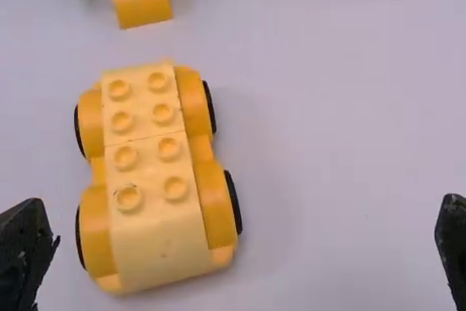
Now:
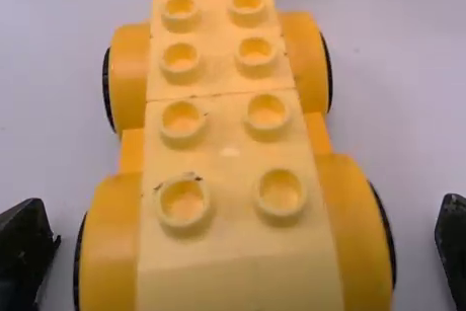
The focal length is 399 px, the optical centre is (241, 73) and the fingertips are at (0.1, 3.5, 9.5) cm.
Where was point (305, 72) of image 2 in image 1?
[194, 112]
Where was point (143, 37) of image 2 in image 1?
[97, 100]
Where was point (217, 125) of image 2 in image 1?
[142, 156]
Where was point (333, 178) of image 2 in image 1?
[208, 176]
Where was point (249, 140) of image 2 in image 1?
[159, 162]
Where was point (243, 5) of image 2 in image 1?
[154, 82]
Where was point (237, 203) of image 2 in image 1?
[154, 195]
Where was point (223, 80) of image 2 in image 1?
[145, 129]
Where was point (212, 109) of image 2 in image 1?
[140, 148]
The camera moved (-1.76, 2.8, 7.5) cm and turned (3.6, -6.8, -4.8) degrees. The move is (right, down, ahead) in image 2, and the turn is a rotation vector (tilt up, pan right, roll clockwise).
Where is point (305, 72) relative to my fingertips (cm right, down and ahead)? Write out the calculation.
Same point in image 1: (194, 112)
Lens distortion: small
Without the rotation = (194, 112) rotated by (-3.6, 6.8, 4.8) degrees = (237, 135)
Disparity in x = 237 - 305 = -68 px
Pixels from centre = 237 - 241 = -4 px
Depth = (focal length × move right - pixels from centre × move ahead) / disparity = (399 × (-1.76) - (-4) × 7.5) / (-68) = (-702.24 - (-30)) / (-68) = -672.24 / (-68) = 9.9 cm
Right of the camera = (x - centre x) × depth / focal length = (305 - 241) × 9.9 / 399 = 1.6 cm
Down from the camera = (y - centre y) × depth / focal length = (72 - 73) × 9.9 / 399 = 0.0 cm
From the fingertips = (right, down, depth) - fingertips = (1.6, 0.0, 9.9) - (0.1, 3.5, 9.5) = (1.5, -3.5, 0.4) cm
Between the fingers? no
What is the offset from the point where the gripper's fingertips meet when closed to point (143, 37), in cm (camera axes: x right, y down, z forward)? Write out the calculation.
Same point in image 1: (97, 100)
Lens distortion: small
Without the rotation = (97, 100) rotated by (-3.6, 6.8, 4.8) degrees = (145, 114)
Disparity in y = 114 - 37 = 77 px
Pixels from centre = 114 - 73 = 41 px
Depth = (focal length × move down - pixels from centre × move ahead) / disparity = (399 × 2.8 - 41 × 7.5) / 77 = (1117.2 - 307.5) / 77 = 809.7 / 77 = 10.5 cm
Right of the camera = (x - centre x) × depth / focal length = (143 - 241) × 10.5 / 399 = -2.6 cm
Down from the camera = (y - centre y) × depth / focal length = (37 - 73) × 10.5 / 399 = -0.9 cm
From the fingertips = (right, down, depth) - fingertips = (-2.6, -0.9, 10.5) - (0.1, 3.5, 9.5) = (-2.7, -4.4, 1.0) cm
Between the fingers? no
